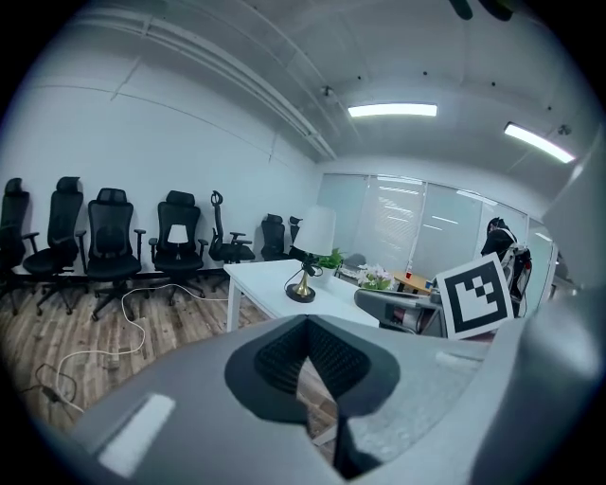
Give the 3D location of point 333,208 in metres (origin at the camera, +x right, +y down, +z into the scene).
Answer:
(0.623, -0.746, 3.019)

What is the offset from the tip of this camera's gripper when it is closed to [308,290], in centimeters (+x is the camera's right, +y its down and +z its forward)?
(0.6, 15.0, 48.9)

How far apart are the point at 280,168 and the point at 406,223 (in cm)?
249.6

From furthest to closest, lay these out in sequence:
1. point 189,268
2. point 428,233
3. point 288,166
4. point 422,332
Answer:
1. point 288,166
2. point 428,233
3. point 189,268
4. point 422,332

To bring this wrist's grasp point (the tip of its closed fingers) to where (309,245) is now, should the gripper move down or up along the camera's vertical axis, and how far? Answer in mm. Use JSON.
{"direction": "up", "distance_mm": 44}

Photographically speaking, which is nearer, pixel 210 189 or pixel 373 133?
pixel 210 189

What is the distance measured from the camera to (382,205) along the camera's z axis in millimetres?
2431

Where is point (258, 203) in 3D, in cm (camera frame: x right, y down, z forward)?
(-78.8, -68.7, 233.7)

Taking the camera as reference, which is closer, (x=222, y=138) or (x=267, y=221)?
(x=222, y=138)

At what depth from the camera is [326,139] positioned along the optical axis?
2927 millimetres

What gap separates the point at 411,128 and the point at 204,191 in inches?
145.89

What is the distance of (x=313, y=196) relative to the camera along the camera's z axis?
337.6 cm

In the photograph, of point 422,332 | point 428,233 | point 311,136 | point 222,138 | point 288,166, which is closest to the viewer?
point 422,332

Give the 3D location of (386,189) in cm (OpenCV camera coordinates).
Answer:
(152.6, -99.8, 237.2)

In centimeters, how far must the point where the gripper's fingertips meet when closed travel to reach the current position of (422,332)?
13.1

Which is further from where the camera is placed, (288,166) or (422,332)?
(288,166)

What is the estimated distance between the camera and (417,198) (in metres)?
2.054

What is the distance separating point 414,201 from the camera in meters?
2.085

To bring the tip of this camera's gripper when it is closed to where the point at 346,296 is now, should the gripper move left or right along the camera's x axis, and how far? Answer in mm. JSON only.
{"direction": "right", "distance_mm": 205}

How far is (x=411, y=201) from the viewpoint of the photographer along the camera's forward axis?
2117mm

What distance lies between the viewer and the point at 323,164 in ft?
10.416

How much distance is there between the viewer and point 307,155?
118.30 inches

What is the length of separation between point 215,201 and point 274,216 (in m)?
1.134

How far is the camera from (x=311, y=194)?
3.411m

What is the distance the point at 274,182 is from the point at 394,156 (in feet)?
7.748

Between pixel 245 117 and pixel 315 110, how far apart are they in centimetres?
136.3

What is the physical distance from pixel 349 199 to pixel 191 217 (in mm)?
2725
